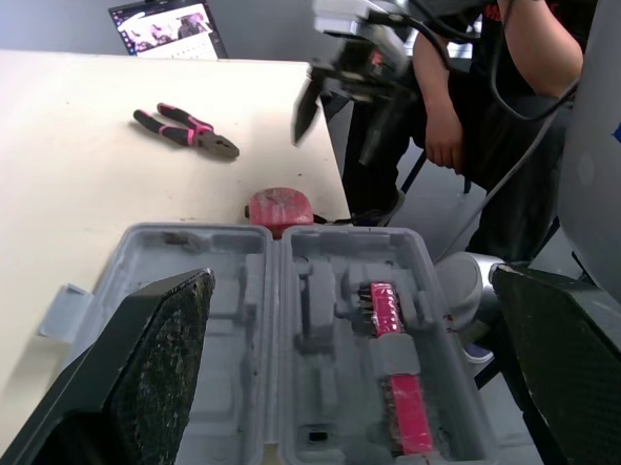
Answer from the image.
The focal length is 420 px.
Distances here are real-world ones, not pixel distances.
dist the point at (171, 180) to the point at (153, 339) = 382 mm.
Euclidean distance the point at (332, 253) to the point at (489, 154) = 613 mm.
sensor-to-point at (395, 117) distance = 349 mm.
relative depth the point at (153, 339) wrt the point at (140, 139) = -416 mm.
